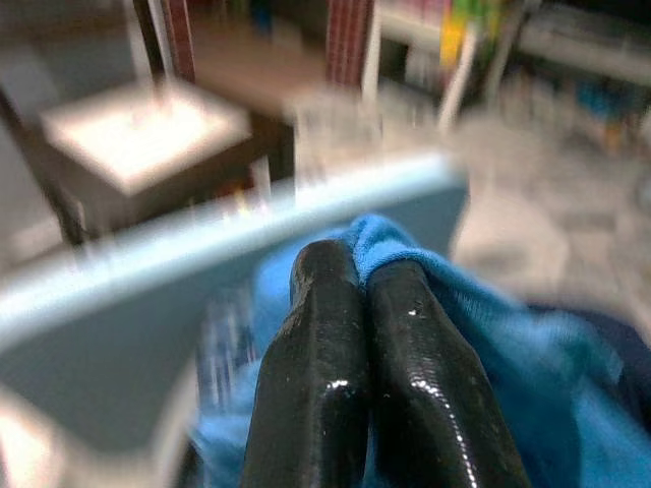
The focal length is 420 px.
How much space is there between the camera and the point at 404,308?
0.066 m

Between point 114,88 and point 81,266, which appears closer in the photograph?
point 81,266

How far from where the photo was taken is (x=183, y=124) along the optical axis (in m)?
0.780

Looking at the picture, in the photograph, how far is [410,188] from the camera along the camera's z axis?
0.342 metres

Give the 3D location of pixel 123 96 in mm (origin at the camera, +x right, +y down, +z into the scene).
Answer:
(-420, -300, 839)

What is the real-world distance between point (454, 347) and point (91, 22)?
40.15 inches

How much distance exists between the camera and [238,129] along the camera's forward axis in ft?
2.552

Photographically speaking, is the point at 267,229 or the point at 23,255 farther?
the point at 23,255

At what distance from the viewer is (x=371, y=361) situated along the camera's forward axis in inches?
2.54

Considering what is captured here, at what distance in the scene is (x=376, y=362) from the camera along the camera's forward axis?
6.3cm

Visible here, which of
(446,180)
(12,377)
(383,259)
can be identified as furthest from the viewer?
(446,180)

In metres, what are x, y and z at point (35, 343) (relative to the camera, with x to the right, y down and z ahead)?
(-0.170, 0.059, 0.236)

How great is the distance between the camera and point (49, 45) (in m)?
0.813

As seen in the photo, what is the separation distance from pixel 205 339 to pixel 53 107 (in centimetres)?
77.6

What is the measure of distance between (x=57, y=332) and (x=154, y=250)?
0.072 meters

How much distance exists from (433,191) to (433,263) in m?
0.288

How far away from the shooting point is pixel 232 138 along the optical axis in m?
0.754

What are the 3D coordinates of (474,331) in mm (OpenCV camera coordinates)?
(32, 20, 89)

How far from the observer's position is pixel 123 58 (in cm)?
96.3

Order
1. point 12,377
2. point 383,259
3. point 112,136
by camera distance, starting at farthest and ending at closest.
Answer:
point 112,136 > point 12,377 > point 383,259

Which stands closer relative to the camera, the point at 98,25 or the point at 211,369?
the point at 211,369

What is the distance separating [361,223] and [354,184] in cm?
22.5

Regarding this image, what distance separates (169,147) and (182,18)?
49.6 centimetres
